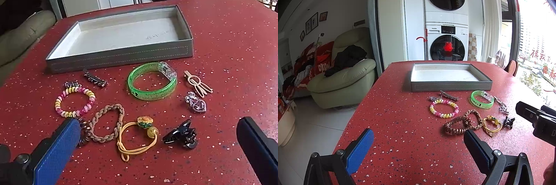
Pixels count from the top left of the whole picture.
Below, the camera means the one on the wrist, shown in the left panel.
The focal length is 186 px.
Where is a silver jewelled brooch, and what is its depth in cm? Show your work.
Location: (195, 101)
Endpoints: (185, 95), (205, 111)
Size in the image = sqrt((205 - 185)**2 + (111 - 95)**2) = 26 px
Physical size ~ 3.3 cm
Distance from the camera = focal length * physical size / size in the image = 186 * 3.3 / 26 = 23.6 cm
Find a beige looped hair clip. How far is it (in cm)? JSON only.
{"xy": [197, 83], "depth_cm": 26.9}
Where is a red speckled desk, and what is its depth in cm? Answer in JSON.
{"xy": [267, 71], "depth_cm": 27.1}
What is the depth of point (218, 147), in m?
0.18
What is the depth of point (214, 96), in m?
0.25
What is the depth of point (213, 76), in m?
0.28
